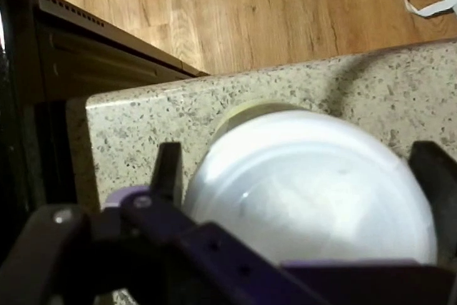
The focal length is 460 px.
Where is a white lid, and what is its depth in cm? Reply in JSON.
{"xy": [301, 183], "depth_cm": 14.3}
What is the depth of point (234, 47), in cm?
121.3
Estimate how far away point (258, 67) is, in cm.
120.4
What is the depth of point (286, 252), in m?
0.142
